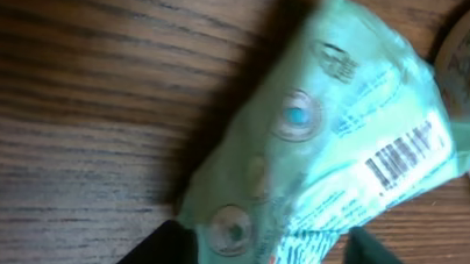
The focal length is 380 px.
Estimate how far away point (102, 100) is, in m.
0.110
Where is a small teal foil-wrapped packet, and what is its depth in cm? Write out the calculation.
Position in the image: (342, 142)
Edges: (199, 241), (417, 56)
Apparent span = √((417 - 199)² + (241 - 56)²) = 286 px
Actual span ≈ 7.9 cm
Depth = focal length × actual span / apparent span = 380 × 7.9 / 286 = 10.5 cm
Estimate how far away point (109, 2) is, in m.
0.102
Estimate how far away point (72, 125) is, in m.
0.109
